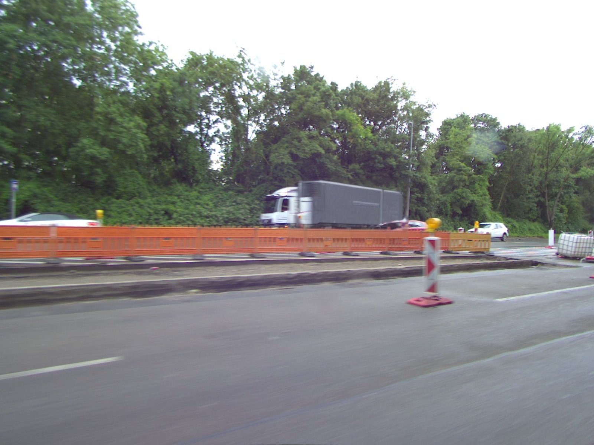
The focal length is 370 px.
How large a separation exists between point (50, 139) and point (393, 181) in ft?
95.0

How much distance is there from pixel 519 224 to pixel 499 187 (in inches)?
213

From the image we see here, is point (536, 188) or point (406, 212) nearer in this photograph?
point (406, 212)

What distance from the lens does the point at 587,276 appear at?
11.1m

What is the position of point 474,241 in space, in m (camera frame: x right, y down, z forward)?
(9.37, 0.99, 19.35)

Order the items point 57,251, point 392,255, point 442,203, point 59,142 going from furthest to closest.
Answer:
point 442,203 → point 59,142 → point 392,255 → point 57,251

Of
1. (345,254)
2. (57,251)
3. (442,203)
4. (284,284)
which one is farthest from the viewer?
(442,203)

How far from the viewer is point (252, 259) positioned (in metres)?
12.7

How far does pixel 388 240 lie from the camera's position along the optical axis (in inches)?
674

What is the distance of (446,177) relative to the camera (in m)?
39.8

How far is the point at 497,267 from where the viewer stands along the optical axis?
13.9 metres

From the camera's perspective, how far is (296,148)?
32.8 metres

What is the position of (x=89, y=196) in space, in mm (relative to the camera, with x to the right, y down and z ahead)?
(-13455, -1632, 23560)

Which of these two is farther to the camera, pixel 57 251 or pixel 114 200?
pixel 114 200

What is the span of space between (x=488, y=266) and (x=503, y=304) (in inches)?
322

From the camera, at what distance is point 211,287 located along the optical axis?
8.50 metres

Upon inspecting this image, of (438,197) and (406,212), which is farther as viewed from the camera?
(438,197)

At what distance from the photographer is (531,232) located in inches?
1839

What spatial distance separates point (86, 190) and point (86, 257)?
1518 centimetres

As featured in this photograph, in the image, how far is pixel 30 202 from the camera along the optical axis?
20650 millimetres

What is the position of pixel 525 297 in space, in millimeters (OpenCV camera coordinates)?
(4844, 1527, 7787)

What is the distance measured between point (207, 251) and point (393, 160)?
23185 mm

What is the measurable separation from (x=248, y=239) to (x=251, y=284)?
17.0 ft
